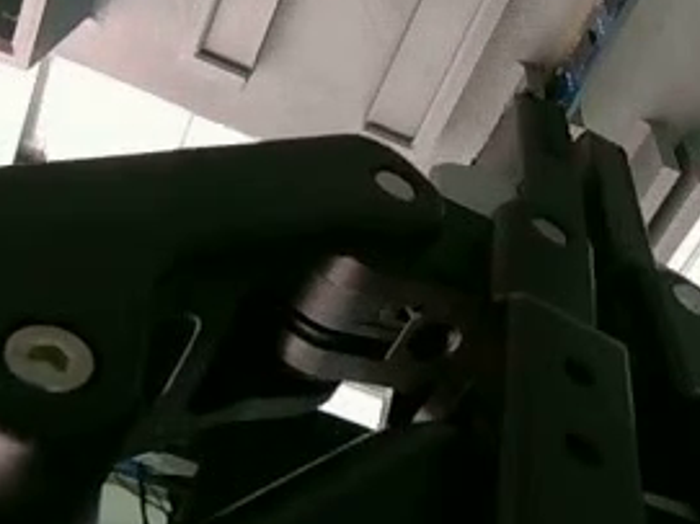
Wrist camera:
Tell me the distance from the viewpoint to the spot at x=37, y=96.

28.0 centimeters.

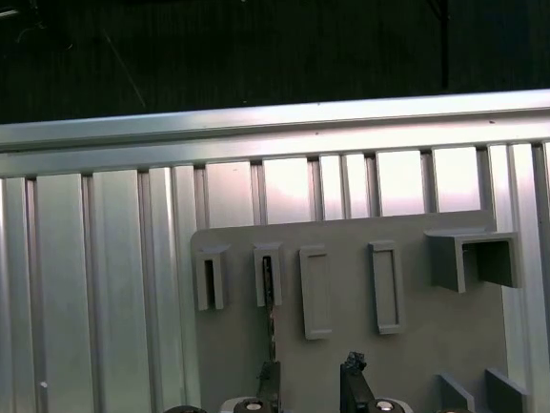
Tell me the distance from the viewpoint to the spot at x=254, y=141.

26.4 centimeters.

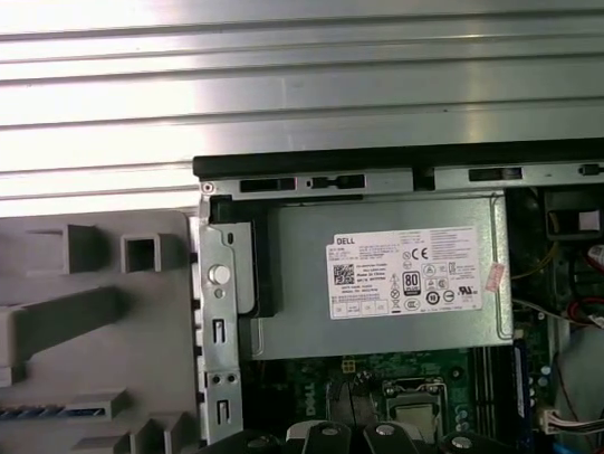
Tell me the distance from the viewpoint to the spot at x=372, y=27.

38.6 centimeters.

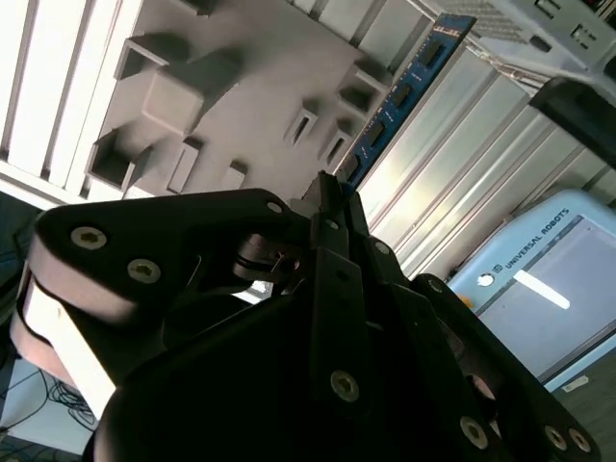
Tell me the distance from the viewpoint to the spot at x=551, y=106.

20.8 centimeters.

